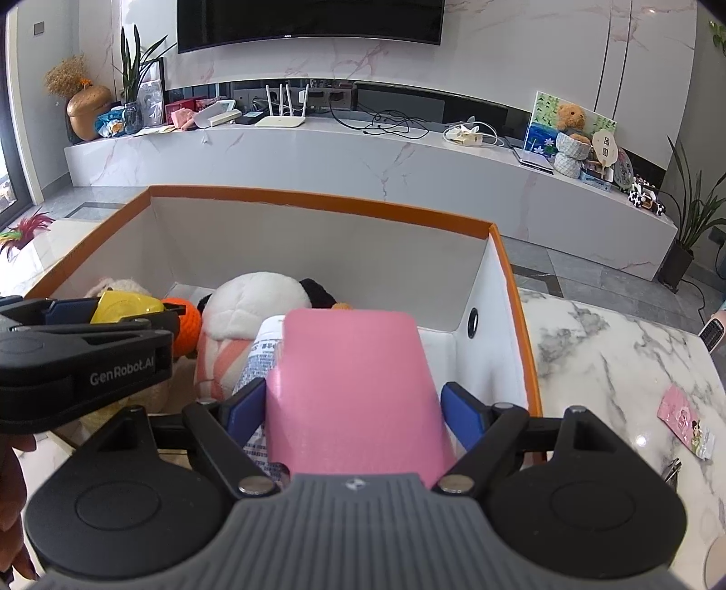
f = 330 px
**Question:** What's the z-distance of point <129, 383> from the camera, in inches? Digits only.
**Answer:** 3.7

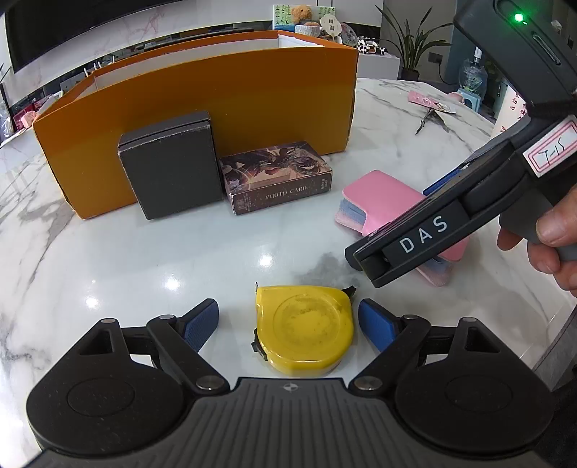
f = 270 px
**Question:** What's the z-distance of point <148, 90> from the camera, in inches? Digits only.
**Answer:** 6.2

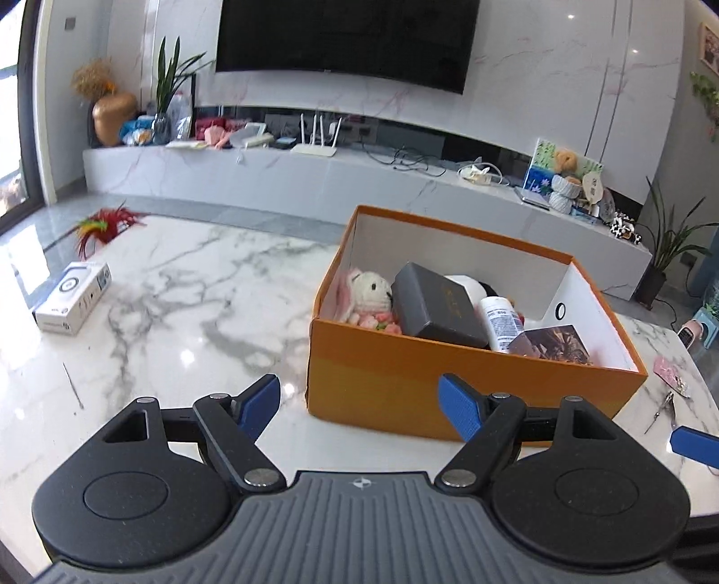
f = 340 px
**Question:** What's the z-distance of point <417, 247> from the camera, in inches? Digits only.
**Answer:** 15.6

